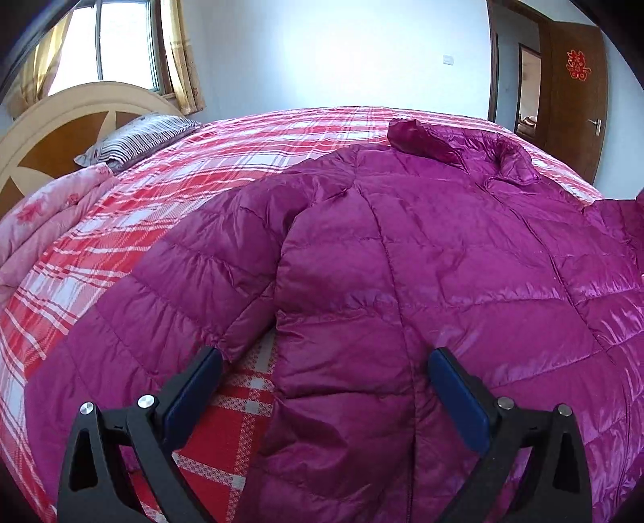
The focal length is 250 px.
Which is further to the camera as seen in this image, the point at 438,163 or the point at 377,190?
the point at 438,163

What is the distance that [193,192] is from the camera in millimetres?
301

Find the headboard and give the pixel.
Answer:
[60,132]

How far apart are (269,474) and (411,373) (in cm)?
7.2

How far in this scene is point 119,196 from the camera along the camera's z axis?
38.2 centimetres

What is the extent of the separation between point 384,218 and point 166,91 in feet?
6.09

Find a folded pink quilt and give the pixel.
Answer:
(40, 225)

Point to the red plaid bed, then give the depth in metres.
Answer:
[241, 153], 0.410 metres

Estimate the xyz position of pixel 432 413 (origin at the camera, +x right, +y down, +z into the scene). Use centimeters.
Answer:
(4.3, 5.3, 8.0)

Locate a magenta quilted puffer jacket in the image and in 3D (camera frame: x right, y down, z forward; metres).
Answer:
(402,261), at (0.041, -0.008, 0.125)

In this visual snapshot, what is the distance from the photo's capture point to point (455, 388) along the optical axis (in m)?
0.07

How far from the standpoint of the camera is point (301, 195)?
0.19m

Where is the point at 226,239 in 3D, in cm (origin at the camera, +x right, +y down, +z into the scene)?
(-6.8, -2.7, 16.1)

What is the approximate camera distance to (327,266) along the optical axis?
13.0 cm

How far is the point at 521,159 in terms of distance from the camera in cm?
23.3

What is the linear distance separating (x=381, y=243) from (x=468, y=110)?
2318mm

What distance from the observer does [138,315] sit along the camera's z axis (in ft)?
0.42

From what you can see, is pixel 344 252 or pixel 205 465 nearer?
pixel 205 465

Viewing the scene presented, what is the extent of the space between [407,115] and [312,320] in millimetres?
945

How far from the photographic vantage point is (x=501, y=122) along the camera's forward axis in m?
2.52

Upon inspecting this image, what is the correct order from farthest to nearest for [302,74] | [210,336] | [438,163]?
1. [302,74]
2. [438,163]
3. [210,336]

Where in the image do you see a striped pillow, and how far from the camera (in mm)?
(137, 136), 651 mm
